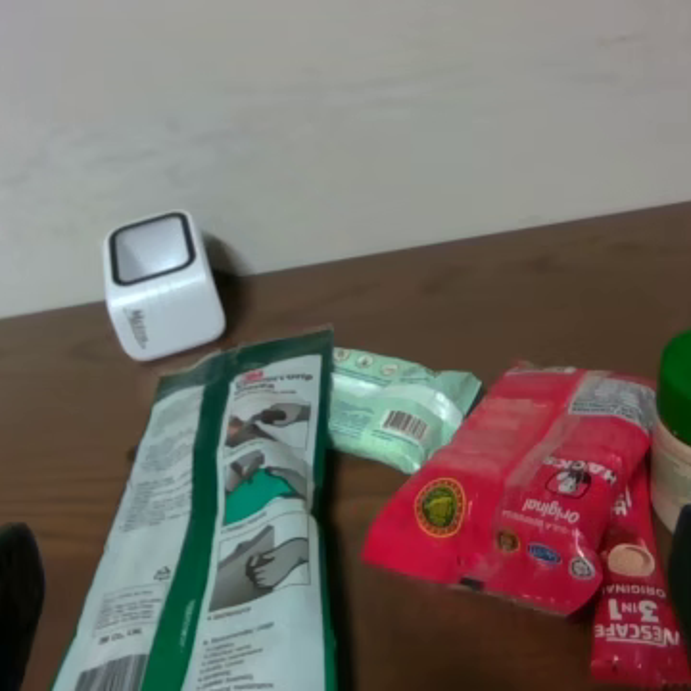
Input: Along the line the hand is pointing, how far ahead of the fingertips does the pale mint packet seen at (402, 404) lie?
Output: 24.6 cm
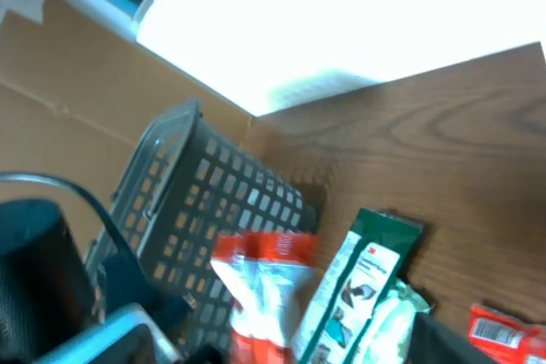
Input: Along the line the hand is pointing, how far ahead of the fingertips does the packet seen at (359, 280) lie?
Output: 33.4 cm
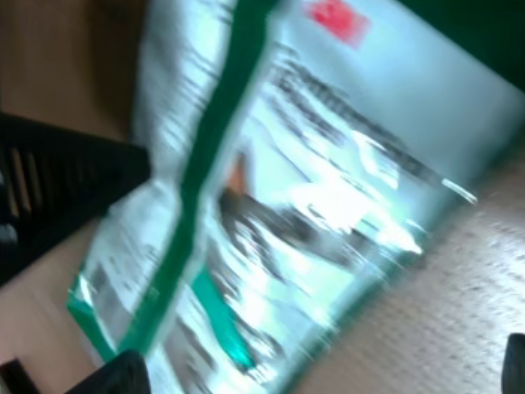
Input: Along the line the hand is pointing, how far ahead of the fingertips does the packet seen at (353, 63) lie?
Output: 6.7 cm
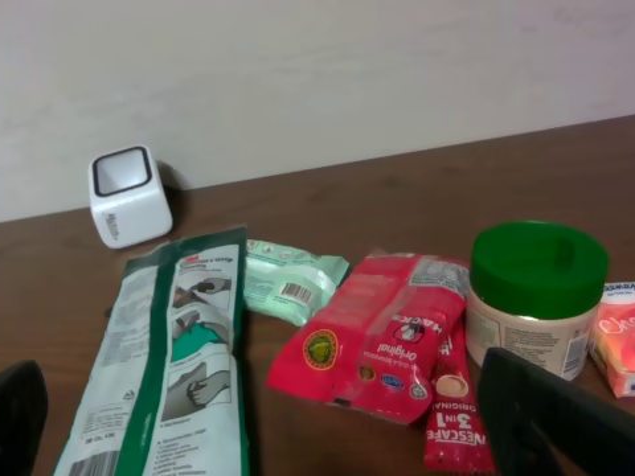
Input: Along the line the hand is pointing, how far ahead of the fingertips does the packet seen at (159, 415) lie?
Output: 13.4 cm
